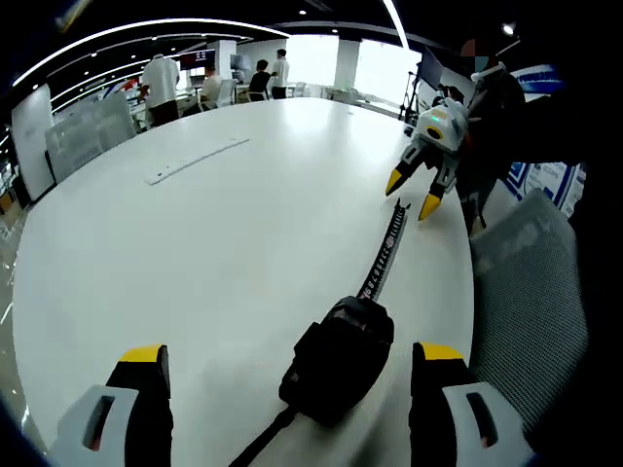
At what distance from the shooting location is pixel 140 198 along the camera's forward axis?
28.2 cm

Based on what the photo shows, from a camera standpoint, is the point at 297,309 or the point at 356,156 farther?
the point at 356,156

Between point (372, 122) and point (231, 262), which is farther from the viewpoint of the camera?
point (372, 122)

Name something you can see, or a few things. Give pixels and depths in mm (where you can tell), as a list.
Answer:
- case (341, 360)
- blade (384, 255): 243 mm

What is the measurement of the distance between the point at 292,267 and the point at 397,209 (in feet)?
0.69

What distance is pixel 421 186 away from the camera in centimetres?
39.5

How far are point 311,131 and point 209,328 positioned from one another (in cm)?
58.5

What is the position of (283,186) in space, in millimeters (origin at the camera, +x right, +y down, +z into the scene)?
(-30, -94, 324)

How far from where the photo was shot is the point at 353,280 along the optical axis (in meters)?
0.21

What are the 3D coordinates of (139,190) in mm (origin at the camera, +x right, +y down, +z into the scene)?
(-317, -105, 301)

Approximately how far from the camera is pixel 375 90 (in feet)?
13.08

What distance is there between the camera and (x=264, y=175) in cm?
34.6

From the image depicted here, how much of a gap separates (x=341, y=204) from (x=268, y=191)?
114mm

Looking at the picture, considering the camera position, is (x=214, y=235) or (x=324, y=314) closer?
(x=324, y=314)

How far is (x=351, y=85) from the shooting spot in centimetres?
408.3

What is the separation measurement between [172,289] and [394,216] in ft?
1.05

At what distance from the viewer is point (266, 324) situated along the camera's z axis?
17.3cm

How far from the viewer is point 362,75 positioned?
12.489ft
